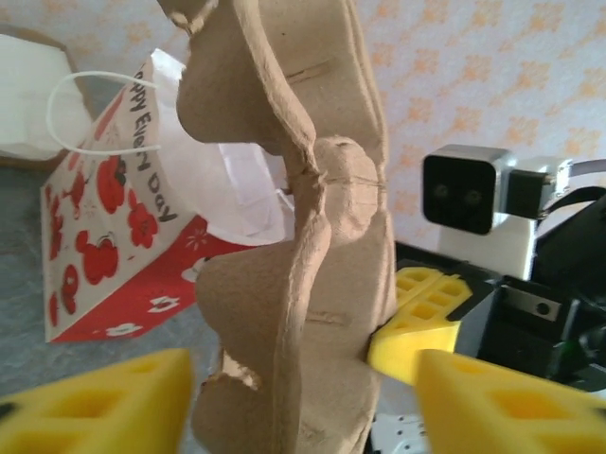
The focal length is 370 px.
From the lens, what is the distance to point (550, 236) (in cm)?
24.4

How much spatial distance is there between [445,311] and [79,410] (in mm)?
142

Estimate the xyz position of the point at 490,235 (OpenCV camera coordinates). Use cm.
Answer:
(10.6, 0.4, 20.6)

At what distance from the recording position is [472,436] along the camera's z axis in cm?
6.5

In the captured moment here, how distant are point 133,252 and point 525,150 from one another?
2.192 feet

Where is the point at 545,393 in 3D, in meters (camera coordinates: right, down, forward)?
(0.046, 0.031, 0.068)

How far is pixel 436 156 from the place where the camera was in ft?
0.663

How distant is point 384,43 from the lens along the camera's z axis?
75.9 cm

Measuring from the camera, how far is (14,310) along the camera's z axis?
0.395 meters

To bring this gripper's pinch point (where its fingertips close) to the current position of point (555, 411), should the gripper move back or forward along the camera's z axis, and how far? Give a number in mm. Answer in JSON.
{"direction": "back", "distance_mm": 29}

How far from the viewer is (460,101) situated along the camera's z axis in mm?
705

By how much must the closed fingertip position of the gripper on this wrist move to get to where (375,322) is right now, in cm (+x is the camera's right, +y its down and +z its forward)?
(3.1, 0.4, 6.1)

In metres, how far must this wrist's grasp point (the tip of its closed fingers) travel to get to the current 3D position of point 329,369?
0.069

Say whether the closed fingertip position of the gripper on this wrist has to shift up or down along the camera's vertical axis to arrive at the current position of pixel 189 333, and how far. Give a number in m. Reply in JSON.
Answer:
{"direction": "down", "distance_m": 0.122}

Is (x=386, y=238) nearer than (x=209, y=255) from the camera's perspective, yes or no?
Yes

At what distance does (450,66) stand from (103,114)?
2.024 ft

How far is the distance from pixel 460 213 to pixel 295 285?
131 mm

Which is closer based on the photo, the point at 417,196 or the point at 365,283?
the point at 365,283

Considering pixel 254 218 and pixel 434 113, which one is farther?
pixel 434 113

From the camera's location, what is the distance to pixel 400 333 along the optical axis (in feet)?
0.499

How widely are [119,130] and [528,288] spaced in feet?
1.136

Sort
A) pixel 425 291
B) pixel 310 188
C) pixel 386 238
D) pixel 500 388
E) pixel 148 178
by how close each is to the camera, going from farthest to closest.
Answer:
1. pixel 148 178
2. pixel 425 291
3. pixel 386 238
4. pixel 310 188
5. pixel 500 388

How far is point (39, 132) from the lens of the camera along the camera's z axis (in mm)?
476

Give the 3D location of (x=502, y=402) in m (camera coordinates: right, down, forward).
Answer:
(0.039, 0.033, 0.070)

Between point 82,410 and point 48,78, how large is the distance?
2.012 feet

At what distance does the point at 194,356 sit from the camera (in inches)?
21.09

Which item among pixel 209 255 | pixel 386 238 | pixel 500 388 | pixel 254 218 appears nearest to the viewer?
pixel 500 388
